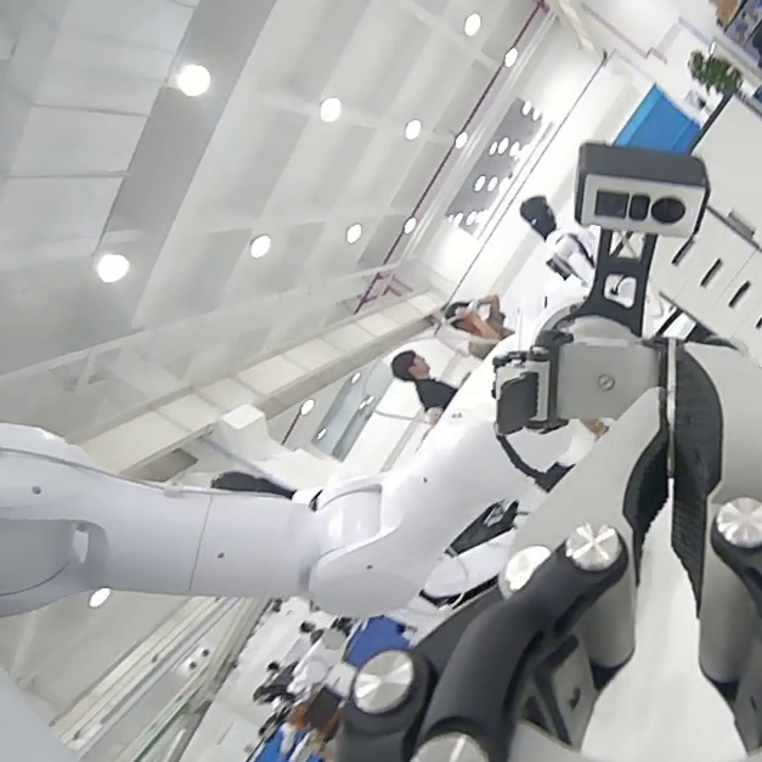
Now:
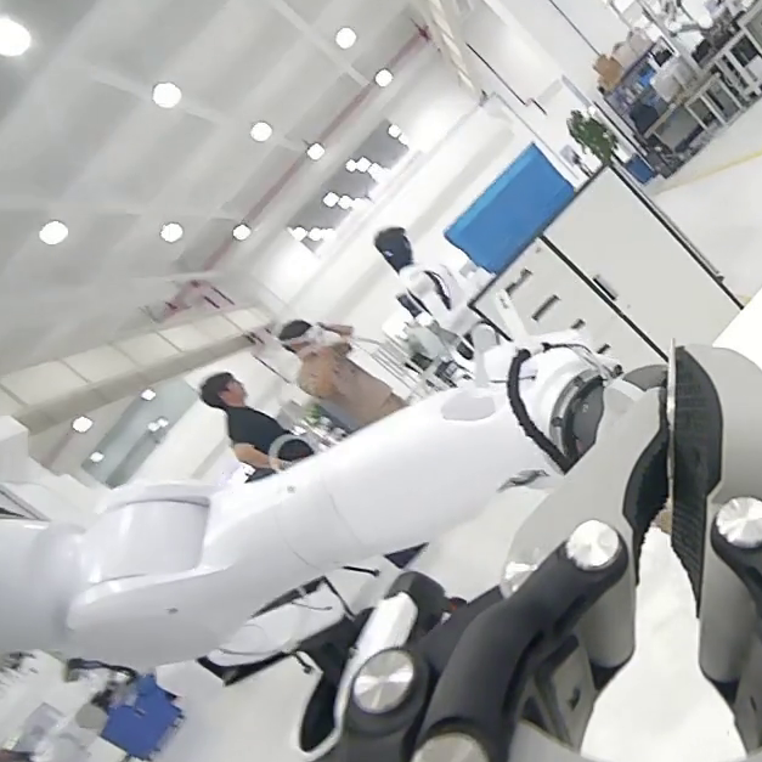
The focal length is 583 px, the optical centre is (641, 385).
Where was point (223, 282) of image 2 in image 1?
[401, 272]
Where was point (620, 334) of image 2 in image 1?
[760, 270]
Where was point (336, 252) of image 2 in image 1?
[491, 230]
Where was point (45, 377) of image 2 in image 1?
[272, 370]
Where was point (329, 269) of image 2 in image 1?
[488, 247]
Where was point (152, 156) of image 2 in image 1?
[324, 168]
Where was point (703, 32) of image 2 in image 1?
out of view
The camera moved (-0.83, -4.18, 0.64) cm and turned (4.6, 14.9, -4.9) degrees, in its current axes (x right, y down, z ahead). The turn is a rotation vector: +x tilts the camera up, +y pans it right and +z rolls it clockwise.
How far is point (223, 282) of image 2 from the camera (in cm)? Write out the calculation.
Same point in image 1: (401, 272)
Lens distortion: too large to triangulate
Depth by eye ≈ 552.8 cm
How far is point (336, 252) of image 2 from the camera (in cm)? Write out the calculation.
Same point in image 1: (491, 230)
Lens distortion: too large to triangulate
Depth by eye ≈ 556.7 cm
